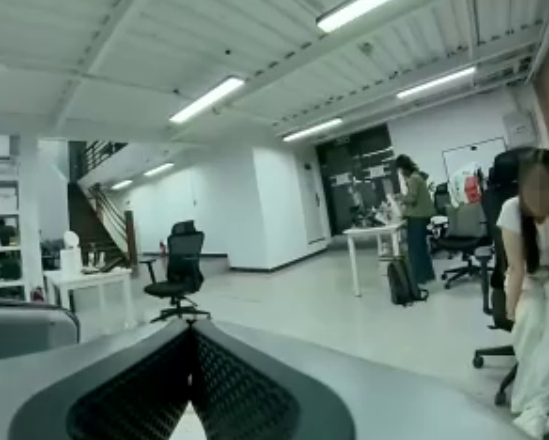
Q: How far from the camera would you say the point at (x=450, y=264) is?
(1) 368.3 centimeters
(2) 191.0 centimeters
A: 1
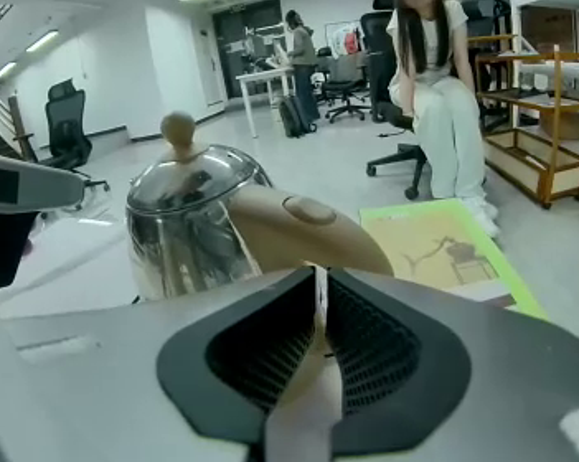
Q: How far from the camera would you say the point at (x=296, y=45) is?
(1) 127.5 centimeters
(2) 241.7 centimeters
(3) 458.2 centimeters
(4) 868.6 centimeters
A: 2
